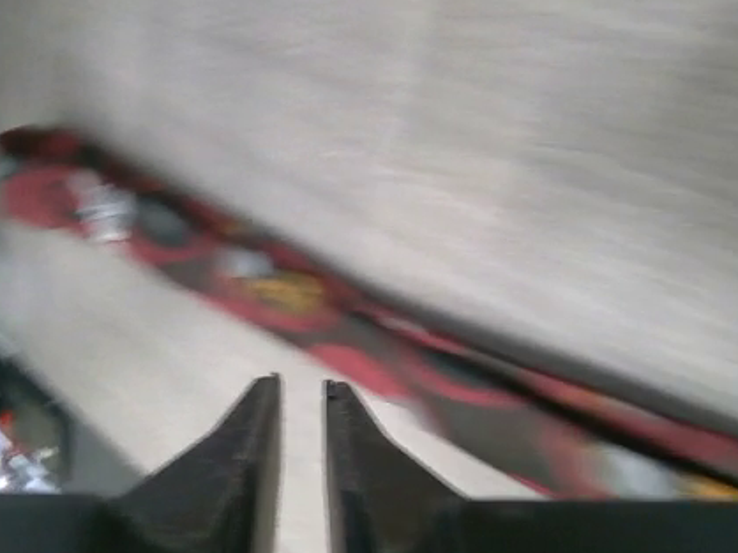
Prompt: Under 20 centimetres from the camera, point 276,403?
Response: Yes

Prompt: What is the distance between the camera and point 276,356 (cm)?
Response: 30.1 centimetres

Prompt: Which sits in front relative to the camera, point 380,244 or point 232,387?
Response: Point 380,244

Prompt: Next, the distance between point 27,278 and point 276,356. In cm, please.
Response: 21.6 centimetres

